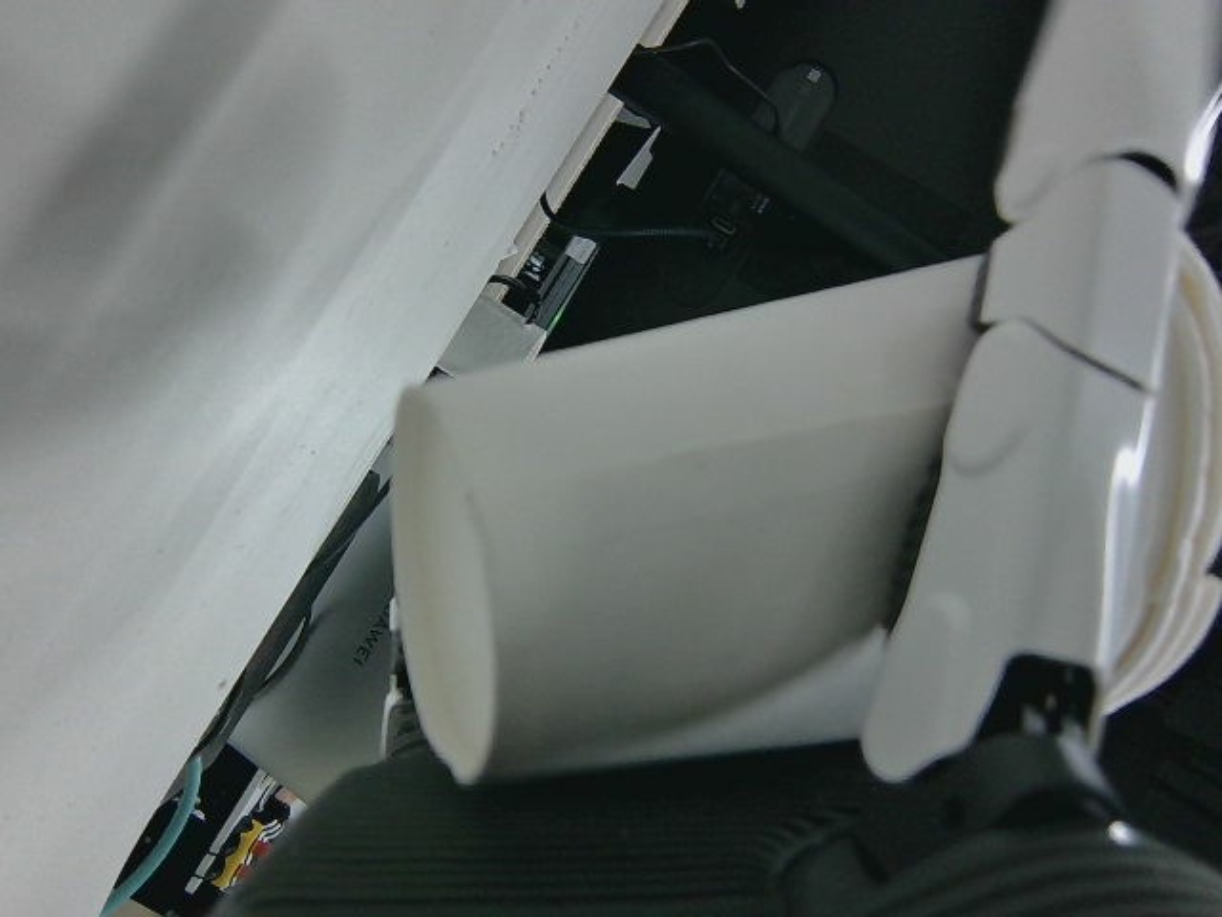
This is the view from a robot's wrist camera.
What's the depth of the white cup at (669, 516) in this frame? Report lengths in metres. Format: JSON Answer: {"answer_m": 0.105}
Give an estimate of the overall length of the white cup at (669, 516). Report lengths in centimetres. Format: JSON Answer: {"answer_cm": 7.0}
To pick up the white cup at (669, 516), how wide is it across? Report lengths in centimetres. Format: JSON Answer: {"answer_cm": 5.0}
